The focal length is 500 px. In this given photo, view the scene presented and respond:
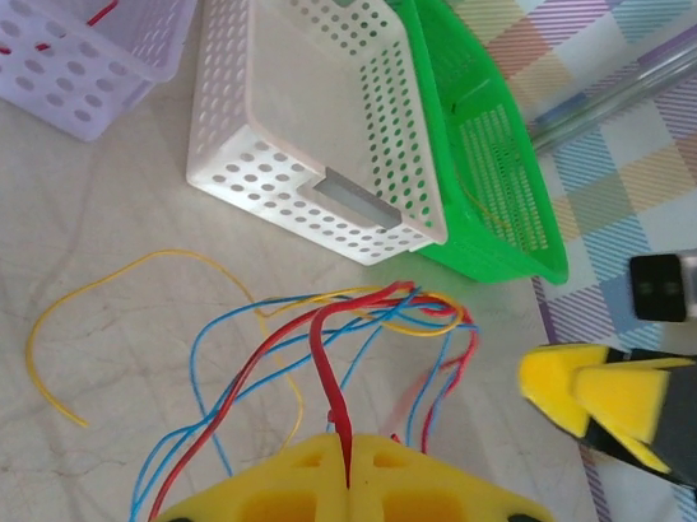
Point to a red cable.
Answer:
(325, 368)

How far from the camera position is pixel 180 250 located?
0.320m

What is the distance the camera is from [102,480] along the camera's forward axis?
23.3cm

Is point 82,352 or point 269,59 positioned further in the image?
point 269,59

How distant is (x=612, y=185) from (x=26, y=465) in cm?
87.6

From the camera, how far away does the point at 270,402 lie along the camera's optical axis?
0.324 metres

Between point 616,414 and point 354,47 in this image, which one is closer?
point 616,414

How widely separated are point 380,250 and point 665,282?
21.5 centimetres

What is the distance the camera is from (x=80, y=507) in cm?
22.2

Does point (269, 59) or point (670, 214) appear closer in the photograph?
point (269, 59)

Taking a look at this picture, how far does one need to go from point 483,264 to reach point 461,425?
0.573 ft

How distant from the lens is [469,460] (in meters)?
0.468

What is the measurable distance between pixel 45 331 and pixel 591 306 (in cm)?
77.8

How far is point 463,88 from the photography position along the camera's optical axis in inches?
29.82

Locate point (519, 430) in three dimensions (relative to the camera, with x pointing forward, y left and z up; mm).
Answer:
(568, -196, -195)

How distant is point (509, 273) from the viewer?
22.49 inches

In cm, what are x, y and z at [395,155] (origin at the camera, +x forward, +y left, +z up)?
(49.3, -4.6, 10.3)

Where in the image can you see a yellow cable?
(133, 265)

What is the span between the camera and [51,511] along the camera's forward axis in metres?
0.213
